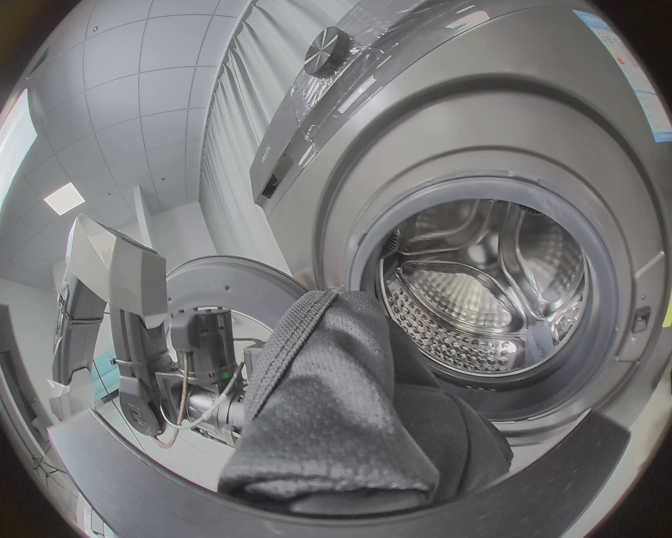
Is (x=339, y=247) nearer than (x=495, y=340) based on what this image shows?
Yes

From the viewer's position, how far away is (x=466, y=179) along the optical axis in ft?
0.371

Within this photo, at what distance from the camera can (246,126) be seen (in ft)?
3.700

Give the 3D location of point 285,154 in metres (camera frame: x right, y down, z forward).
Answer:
(-0.073, -0.161, 0.227)

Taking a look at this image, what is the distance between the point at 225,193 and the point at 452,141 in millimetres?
2467

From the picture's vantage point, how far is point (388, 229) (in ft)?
0.598

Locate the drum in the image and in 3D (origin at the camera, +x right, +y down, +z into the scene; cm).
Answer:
[483,281], at (35.6, 3.2, 37.0)

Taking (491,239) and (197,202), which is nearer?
(491,239)

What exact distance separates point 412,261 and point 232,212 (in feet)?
7.099

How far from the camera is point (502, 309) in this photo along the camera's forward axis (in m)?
0.358

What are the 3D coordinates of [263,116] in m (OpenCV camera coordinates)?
(-0.499, -1.024, 0.951)

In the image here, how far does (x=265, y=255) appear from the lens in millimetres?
1665

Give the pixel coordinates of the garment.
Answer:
(336, 414)

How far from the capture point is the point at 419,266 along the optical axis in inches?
19.56

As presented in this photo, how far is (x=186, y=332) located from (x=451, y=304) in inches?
22.34

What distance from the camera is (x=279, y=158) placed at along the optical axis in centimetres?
23.4

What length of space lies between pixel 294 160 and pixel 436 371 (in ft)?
1.373

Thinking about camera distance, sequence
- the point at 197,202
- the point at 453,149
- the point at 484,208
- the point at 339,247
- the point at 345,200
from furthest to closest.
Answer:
the point at 197,202 > the point at 484,208 > the point at 339,247 > the point at 345,200 > the point at 453,149

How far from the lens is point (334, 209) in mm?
233
